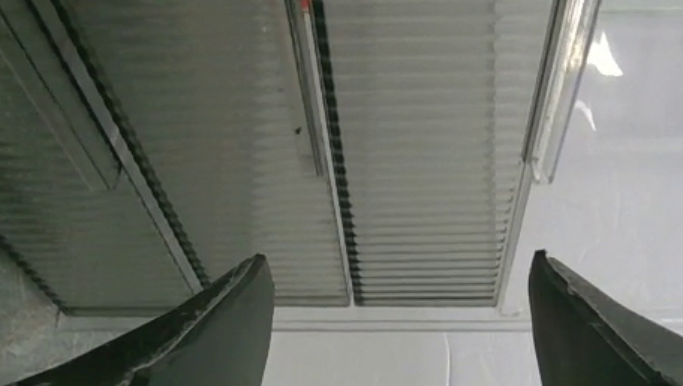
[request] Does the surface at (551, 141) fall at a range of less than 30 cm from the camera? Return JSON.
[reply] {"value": true}
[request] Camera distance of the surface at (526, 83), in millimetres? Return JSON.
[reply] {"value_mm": 141}
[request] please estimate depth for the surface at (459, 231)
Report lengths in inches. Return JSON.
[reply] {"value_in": 7.4}
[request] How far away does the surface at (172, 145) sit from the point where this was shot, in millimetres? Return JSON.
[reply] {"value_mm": 164}
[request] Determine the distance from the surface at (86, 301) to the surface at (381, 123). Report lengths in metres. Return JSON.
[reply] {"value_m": 0.134}
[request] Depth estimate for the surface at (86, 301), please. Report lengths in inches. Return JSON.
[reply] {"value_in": 9.1}
